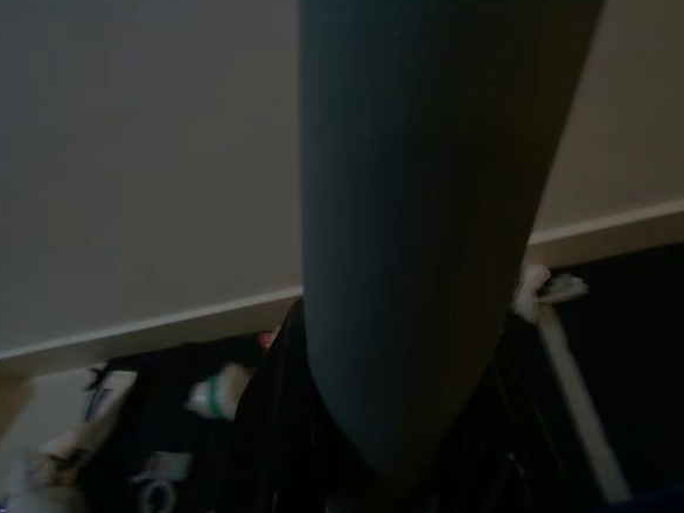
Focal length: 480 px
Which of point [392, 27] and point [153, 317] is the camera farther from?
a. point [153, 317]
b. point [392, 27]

a.

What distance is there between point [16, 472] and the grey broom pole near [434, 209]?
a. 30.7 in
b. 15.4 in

a.

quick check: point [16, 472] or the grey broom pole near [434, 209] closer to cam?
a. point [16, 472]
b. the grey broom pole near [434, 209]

b.

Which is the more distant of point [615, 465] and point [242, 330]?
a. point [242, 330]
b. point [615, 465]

a.

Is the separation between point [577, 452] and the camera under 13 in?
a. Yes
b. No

b.

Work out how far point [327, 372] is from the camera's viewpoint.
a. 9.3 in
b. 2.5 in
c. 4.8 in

b.

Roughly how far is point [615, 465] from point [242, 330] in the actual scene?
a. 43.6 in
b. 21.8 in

b.

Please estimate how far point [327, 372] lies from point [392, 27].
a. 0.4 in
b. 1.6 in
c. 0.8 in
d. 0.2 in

b.

